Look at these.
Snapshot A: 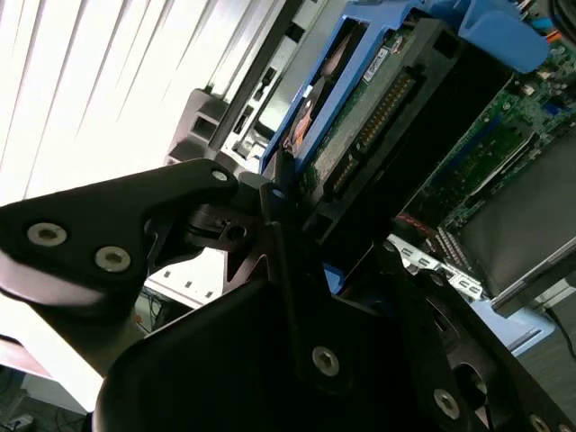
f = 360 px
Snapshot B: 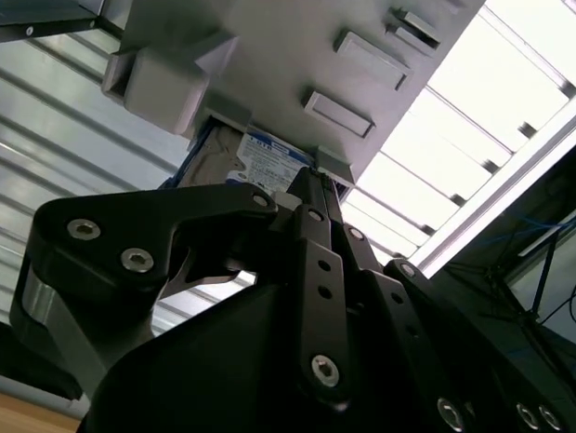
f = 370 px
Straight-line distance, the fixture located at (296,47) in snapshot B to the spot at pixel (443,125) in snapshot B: 137 mm.
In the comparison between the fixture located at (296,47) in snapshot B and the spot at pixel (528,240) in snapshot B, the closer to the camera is the fixture located at (296,47) in snapshot B.
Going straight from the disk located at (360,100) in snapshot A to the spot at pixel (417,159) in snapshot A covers 30 mm.
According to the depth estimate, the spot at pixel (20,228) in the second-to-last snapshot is 67 mm from the camera.
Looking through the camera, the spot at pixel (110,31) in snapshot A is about 408 mm away.
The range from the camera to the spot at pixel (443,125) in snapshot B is 306 mm.
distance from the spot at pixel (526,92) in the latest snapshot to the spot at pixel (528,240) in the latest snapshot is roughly 1152 mm
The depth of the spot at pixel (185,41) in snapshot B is 269 mm.
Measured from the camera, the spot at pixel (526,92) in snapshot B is 291 mm away.
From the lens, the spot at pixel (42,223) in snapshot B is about 72 mm away.
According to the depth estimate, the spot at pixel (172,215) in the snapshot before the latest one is 96 mm from the camera.
